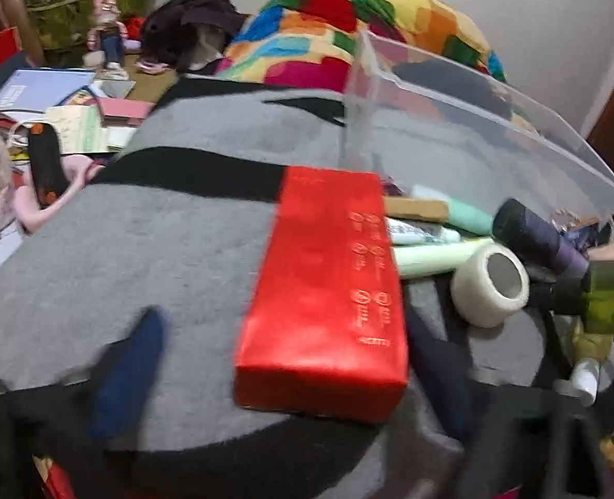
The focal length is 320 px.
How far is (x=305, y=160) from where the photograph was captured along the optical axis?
0.209 m

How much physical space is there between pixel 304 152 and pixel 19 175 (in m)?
0.625

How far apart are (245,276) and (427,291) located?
0.091 meters

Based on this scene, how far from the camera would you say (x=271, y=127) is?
0.219 meters

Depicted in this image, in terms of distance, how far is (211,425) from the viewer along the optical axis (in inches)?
3.75

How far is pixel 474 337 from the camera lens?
0.140 metres

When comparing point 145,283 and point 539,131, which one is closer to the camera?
point 145,283

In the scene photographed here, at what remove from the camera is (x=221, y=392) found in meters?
0.104

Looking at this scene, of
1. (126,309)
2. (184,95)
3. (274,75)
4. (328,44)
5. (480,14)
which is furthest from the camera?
(480,14)

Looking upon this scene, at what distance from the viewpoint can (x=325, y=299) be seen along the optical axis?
0.359 ft

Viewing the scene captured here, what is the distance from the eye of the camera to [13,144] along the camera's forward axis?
16.20 inches

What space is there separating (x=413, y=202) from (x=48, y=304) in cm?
18.7

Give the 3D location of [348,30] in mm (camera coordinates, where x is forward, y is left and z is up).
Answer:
(659, -116, 544)

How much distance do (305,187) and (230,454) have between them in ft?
0.417

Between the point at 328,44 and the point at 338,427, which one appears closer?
the point at 338,427

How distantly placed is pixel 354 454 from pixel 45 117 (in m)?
0.729

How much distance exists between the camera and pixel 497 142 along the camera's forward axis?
0.164 metres

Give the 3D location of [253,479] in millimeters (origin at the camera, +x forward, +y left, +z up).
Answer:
(87, 16, -79)

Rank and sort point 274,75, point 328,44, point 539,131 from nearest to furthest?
point 539,131 < point 274,75 < point 328,44

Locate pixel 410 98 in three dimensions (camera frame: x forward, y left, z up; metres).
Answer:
(0.153, -0.057, 0.080)

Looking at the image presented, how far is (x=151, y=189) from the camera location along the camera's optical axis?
0.525ft

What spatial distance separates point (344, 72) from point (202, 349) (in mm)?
512

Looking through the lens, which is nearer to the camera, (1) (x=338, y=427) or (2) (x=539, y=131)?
(1) (x=338, y=427)
